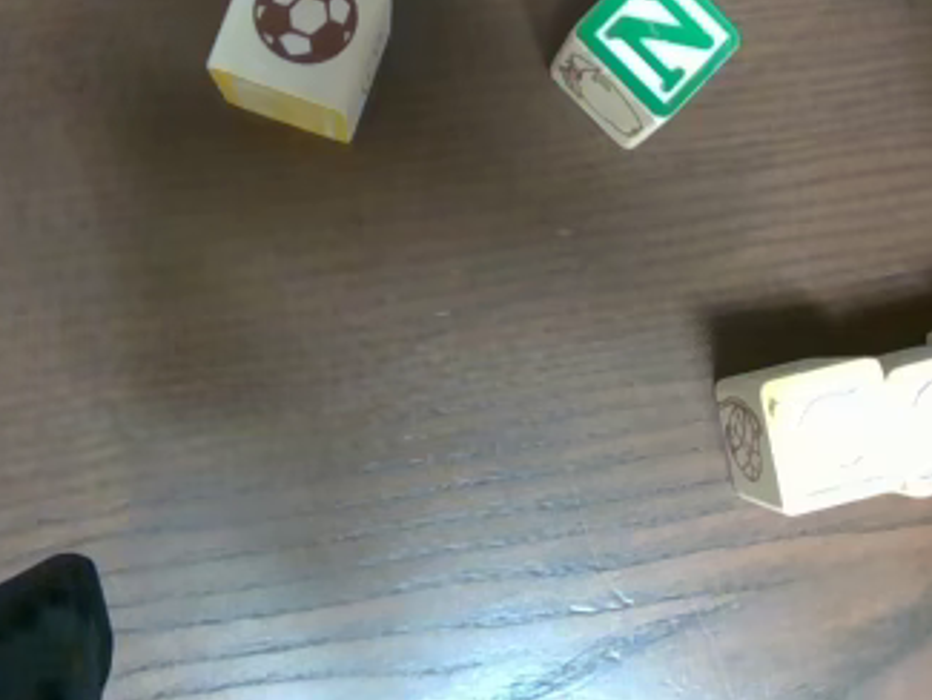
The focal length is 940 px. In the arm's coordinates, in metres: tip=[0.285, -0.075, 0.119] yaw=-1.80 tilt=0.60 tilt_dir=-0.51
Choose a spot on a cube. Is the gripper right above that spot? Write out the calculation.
Cube: at (302, 38)
Where the gripper would land: (441, 488)
Error right in the image ≈ -0.033 m
Error up in the image ≈ 0.095 m
Image right, in the arm's axes = (cos(yaw), sin(yaw)) = (cos(-1.80), sin(-1.80)) = (-0.227, -0.974)
Image up, in the arm's axes = (-sin(yaw), cos(yaw)) = (0.974, -0.227)
Move = error right × image right + error up × image up = -0.033 × (-0.227, -0.974) + 0.095 × (0.974, -0.227) = (0.100, 0.011) m
Goal = tip + move = (0.285, -0.075) + (0.100, 0.011) = (0.385, -0.064) m
Length of the move = √(0.100² + 0.011²) = 0.101 m
Lined up (within 0.02 m)? 0.101 ≥ 0.02, so no
